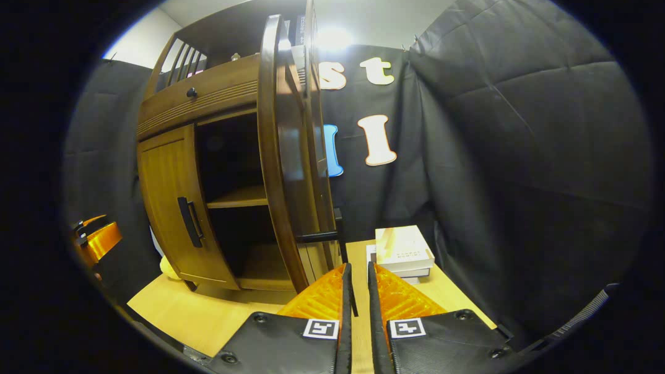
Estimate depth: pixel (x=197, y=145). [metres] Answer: Around 0.39 metres.
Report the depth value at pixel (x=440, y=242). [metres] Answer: Around 0.98 metres.
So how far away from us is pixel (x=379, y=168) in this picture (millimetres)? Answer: Around 1097 millimetres.
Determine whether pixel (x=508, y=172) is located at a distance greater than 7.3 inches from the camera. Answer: Yes.
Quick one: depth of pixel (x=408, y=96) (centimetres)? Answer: Around 104 centimetres.
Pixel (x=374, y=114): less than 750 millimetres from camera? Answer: No.
